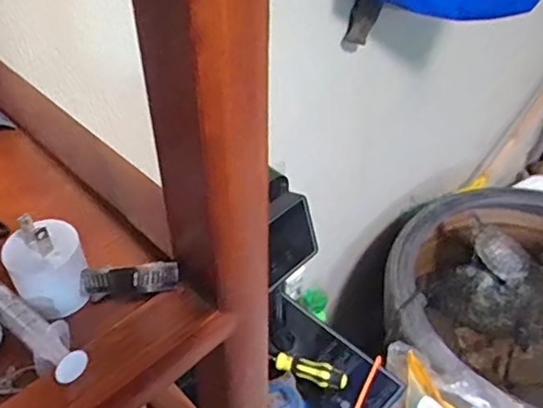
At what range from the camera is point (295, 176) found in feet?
7.163

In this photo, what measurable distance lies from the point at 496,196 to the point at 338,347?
1.981 ft

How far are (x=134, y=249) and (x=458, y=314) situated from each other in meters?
1.105

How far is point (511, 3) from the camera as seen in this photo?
814 mm

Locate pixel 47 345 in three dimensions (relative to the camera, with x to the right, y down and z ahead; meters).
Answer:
(-0.098, 0.062, 0.247)

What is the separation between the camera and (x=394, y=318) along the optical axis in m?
1.114

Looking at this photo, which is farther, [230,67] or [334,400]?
[334,400]

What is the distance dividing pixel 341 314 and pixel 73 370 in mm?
1125

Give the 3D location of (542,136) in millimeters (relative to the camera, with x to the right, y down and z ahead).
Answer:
(942, -233, 2026)

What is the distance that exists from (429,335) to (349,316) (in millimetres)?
262

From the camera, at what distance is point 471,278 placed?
4.206 feet

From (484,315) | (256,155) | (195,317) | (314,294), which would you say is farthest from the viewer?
(484,315)

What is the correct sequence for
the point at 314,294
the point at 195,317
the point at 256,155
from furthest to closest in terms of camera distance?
1. the point at 314,294
2. the point at 195,317
3. the point at 256,155

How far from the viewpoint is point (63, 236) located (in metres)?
0.266

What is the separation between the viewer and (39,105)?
391 mm

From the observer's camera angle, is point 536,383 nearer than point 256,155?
No

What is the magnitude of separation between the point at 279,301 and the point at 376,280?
0.424 metres

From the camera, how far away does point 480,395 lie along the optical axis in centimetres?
96.5

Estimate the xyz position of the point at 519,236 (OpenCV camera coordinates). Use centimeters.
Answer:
(59.7, 7.9, 139.9)

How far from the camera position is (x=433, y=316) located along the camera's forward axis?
1.311m

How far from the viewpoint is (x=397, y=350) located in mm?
1025

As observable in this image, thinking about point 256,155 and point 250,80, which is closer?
point 250,80

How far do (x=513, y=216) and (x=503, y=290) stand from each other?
18.7 cm
